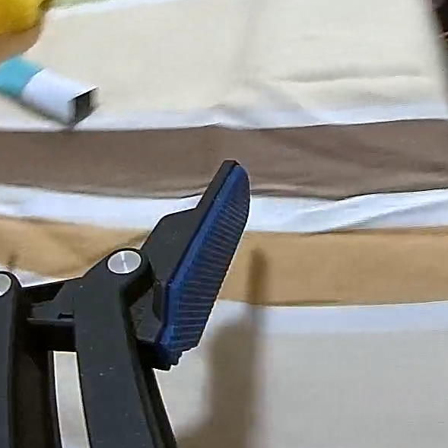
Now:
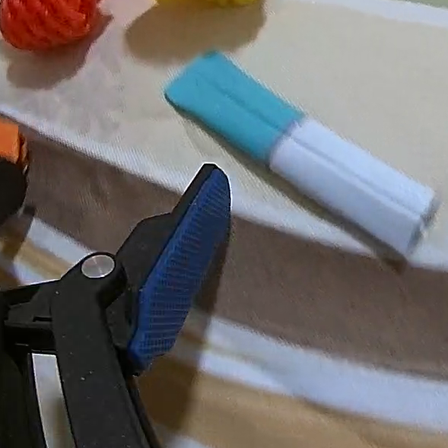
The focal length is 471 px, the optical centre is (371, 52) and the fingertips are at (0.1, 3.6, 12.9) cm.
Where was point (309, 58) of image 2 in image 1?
[57, 44]
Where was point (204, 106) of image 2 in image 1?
[1, 81]
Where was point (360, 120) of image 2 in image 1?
[72, 67]
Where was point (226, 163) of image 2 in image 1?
[7, 105]
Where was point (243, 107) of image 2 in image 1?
[16, 75]
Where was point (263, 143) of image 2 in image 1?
[19, 89]
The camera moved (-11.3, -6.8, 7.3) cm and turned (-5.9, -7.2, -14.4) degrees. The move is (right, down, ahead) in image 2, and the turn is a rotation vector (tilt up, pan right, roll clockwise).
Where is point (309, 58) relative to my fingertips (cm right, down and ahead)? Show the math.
Match in image 1: (57, 44)
Lens distortion: too large to triangulate
Depth ≈ 15.8 cm
Right of the camera = (x − centre x) × depth ÷ focal length = (309 − 371) × 15.8 ÷ 471 = -2.1 cm
Down from the camera = (y − centre y) × depth ÷ focal length = (58 − 52) × 15.8 ÷ 471 = 0.2 cm
Offset = (right, down, depth) − fingertips = (-2.1, 0.2, 15.8) − (0.1, 3.6, 12.9) = (-2.2, -3.4, 2.9) cm
Between the fingers? no
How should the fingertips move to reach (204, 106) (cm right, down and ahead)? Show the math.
Match in image 1: (1, 81)
Lens distortion: too large to triangulate
Depth ≈ 13.8 cm
Right of the camera ≈ -5.1 cm
Down from the camera ≈ 1.7 cm
Offset = (right, down, depth) − fingertips = (-5.1, 1.7, 13.8) − (0.1, 3.6, 12.9) = (-5.2, -1.9, 0.9) cm
Between the fingers? no
